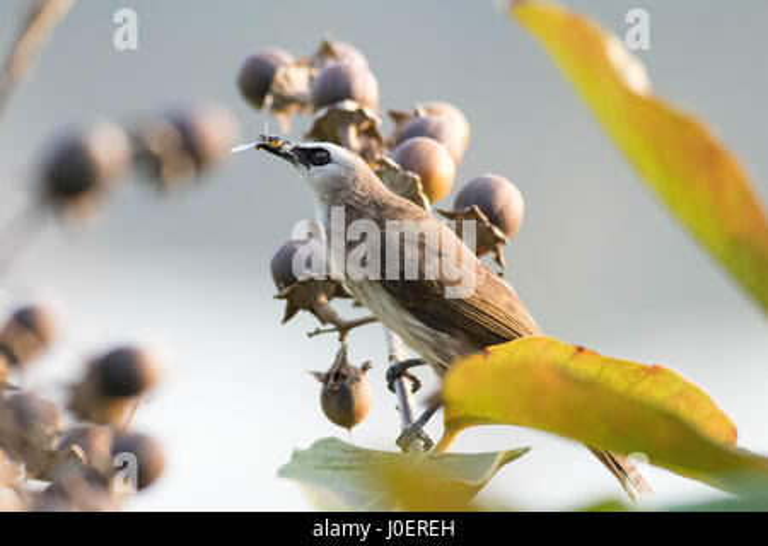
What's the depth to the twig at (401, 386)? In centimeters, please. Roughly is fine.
48 centimeters.
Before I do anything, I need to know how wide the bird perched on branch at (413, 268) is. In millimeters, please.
49 millimeters.
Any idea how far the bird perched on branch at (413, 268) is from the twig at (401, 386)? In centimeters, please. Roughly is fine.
10 centimeters.
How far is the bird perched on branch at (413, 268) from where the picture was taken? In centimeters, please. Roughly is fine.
57 centimeters.
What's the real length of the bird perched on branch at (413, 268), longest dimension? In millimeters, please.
225 millimeters.
